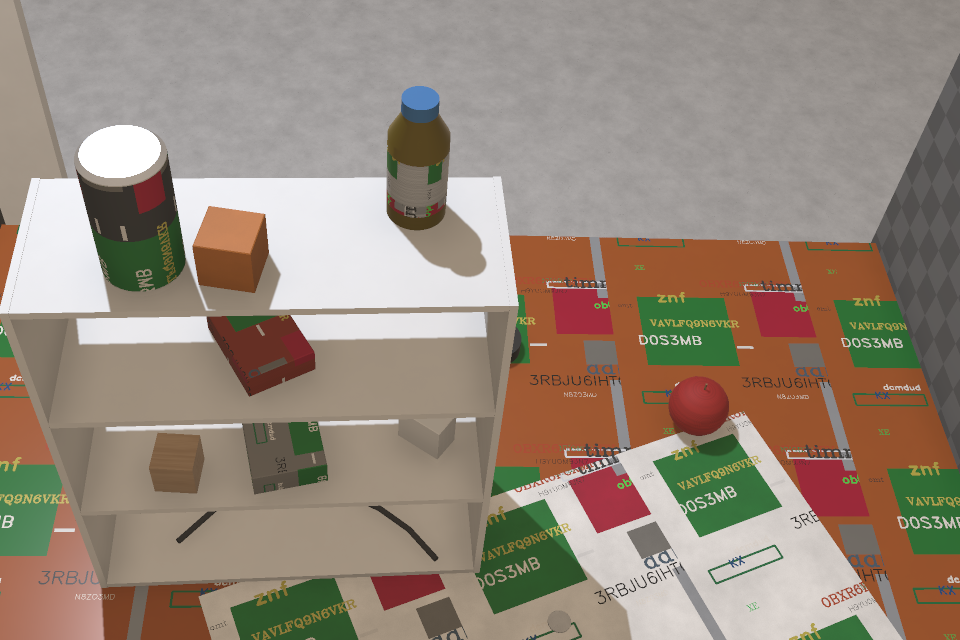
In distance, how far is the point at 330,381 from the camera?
41.63 inches

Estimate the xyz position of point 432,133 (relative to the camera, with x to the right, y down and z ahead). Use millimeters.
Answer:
(-38, -148, 918)

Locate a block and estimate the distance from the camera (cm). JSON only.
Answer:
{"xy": [176, 463], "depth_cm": 111.2}

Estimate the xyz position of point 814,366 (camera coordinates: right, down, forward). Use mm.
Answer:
(435, 60, 1505)

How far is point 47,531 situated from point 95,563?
113mm

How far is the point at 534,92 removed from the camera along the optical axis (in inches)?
118.79

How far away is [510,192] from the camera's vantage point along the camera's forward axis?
2764mm

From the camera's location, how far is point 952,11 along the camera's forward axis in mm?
3402

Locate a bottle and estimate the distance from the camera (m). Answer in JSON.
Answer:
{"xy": [417, 161], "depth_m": 0.926}

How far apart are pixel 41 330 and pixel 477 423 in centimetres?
44.0

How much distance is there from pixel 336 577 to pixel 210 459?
0.204 meters

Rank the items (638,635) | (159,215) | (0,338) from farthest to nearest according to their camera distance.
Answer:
(0,338)
(638,635)
(159,215)

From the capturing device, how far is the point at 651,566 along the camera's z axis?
1.297m

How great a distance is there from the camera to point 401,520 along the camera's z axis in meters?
1.299

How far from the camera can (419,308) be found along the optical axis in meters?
0.930

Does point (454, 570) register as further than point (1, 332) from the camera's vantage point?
No

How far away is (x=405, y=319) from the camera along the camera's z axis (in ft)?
3.648

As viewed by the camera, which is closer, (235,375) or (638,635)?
(235,375)

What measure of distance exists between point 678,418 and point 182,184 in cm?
67.1
